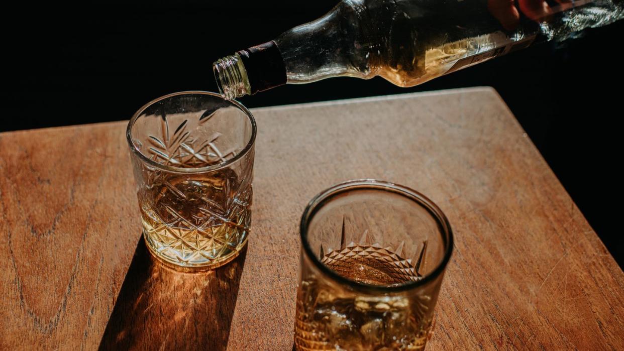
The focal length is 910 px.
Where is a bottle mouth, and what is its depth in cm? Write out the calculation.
Location: (231, 77)
Opposite edges: (224, 57), (238, 97)
Size in pixels = √((238 − 224)² + (97 − 57)²) = 42 px
Real size ≈ 2.6 cm
Depth = focal length × real size / size in pixels = 910 × 2.6 / 42 = 56.3 cm
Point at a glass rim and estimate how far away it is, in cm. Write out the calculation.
Location: (386, 188)
Opposite edges: (302, 217), (451, 244)
Size in pixels = √((451 − 302)² + (244 − 217)²) = 151 px
Real size ≈ 8.5 cm
Depth = focal length × real size / size in pixels = 910 × 8.5 / 151 = 51.2 cm
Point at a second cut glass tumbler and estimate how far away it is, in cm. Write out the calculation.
Location: (194, 178)
Opposite edges: (189, 92), (198, 268)
Size in pixels = √((198 − 189)² + (268 − 92)²) = 176 px
Real size ≈ 11.5 cm
Depth = focal length × real size / size in pixels = 910 × 11.5 / 176 = 59.5 cm
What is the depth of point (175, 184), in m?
0.582
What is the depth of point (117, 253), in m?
0.604
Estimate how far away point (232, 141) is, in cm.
61.9
